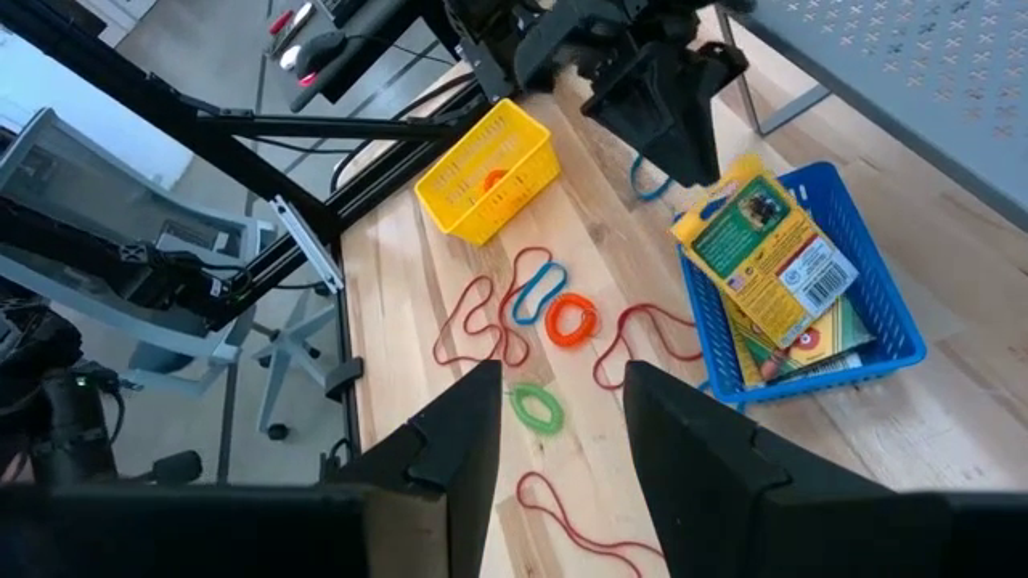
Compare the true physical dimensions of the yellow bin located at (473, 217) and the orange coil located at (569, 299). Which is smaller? orange coil
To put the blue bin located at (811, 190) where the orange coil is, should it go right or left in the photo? left
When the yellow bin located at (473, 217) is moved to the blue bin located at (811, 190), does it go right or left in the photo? right
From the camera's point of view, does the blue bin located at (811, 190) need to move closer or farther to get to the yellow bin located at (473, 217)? farther
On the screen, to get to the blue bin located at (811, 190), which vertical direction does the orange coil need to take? up
